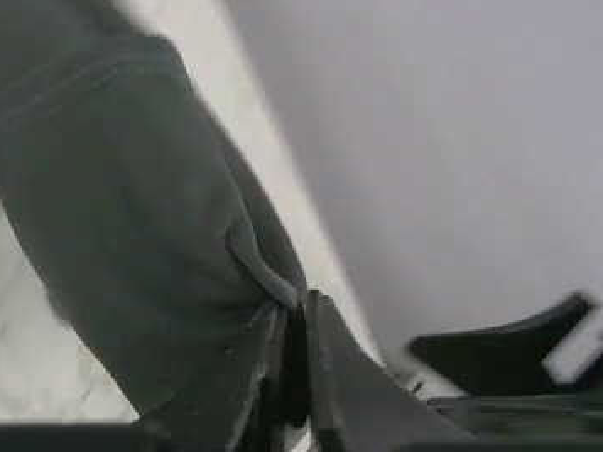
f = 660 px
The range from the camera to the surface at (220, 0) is 89.9 centimetres.
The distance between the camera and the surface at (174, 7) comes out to 76.2 centimetres.
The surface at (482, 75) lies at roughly 75.1 centimetres from the camera.
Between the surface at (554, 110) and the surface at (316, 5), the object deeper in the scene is the surface at (316, 5).
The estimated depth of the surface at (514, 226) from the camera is 77.9 centimetres.
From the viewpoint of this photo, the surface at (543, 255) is 77.2 centimetres away.
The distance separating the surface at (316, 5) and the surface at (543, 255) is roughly 41.2 centimetres.
